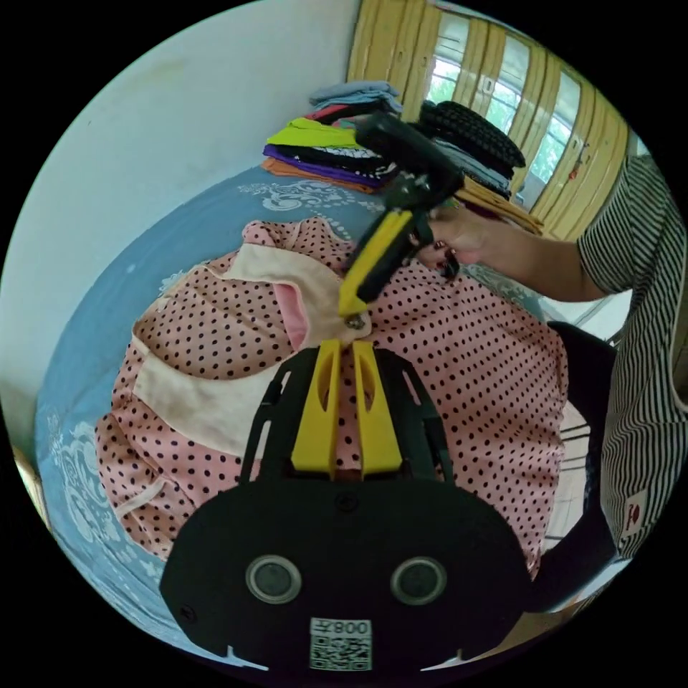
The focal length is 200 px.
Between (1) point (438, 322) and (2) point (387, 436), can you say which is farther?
(1) point (438, 322)

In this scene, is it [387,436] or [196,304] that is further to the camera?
[196,304]

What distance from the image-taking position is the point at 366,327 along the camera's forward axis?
27.8cm

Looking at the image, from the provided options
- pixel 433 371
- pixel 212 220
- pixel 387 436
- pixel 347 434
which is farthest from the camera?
pixel 212 220

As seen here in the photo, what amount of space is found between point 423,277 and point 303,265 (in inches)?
8.84

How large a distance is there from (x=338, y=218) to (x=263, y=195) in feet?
0.948

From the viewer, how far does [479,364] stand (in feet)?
0.975

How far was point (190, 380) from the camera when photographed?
0.229 m

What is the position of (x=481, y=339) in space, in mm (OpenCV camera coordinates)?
(242, -20, 316)

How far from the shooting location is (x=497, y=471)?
22.1 cm

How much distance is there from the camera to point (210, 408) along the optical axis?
21.9cm

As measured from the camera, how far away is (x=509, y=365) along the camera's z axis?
0.989 feet

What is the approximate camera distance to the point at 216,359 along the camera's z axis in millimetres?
253

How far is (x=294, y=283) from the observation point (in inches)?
11.63

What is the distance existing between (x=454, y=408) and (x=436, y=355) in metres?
0.084

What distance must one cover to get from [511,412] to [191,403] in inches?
19.30

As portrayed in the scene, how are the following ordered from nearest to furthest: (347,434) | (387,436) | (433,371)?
(387,436) → (347,434) → (433,371)

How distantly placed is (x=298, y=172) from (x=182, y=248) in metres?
0.513

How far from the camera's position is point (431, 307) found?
12.65 inches

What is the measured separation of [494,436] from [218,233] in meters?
0.690

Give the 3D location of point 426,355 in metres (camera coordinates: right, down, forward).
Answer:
(0.120, 0.008, 0.290)

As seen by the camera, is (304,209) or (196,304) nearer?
(196,304)

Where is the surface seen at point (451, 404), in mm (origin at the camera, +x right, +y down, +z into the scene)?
(150, 77, 260)
